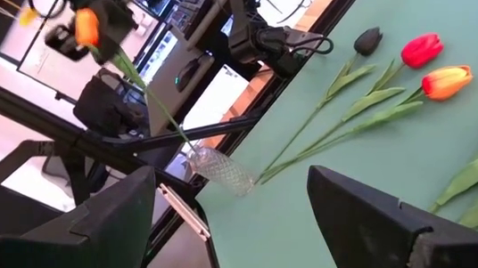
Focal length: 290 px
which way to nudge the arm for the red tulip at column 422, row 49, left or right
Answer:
right
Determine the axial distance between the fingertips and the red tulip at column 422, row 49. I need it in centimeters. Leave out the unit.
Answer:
29.3
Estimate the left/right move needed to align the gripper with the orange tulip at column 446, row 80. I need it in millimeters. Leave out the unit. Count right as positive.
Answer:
257
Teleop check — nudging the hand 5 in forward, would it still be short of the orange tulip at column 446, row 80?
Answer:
yes
